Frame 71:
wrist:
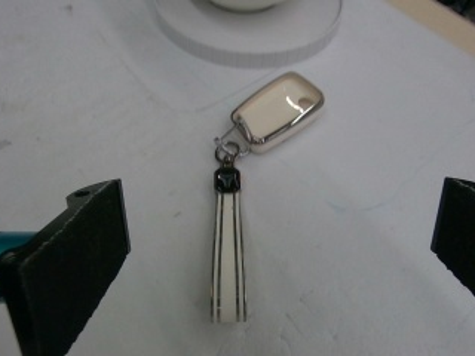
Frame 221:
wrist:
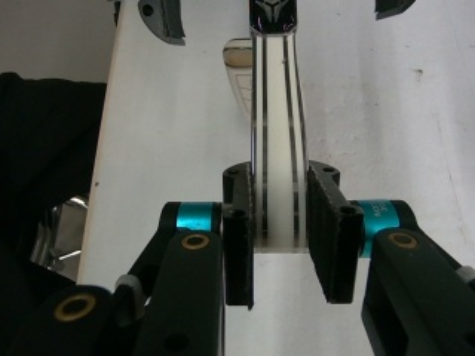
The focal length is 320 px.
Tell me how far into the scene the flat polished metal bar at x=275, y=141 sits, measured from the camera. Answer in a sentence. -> I'd estimate 100 mm.
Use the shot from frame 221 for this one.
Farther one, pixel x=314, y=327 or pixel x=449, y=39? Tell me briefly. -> Pixel x=449, y=39, I'd say.
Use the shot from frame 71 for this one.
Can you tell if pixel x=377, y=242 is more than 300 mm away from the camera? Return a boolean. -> false
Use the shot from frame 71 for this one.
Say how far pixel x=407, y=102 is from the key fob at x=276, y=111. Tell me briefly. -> 108 mm or so.
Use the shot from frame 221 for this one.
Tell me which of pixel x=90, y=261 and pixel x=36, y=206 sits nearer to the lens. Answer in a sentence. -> The nearer one is pixel x=90, y=261.
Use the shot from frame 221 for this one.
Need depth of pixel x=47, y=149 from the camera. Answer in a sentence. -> It's roughly 376 mm from the lens.
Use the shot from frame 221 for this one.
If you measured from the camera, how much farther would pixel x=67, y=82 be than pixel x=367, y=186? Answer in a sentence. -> Pixel x=67, y=82 is farther by 182 mm.
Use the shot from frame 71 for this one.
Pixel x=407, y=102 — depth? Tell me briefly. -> About 245 mm.
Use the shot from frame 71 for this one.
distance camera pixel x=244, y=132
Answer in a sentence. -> The camera is 210 mm from pixel x=244, y=132.
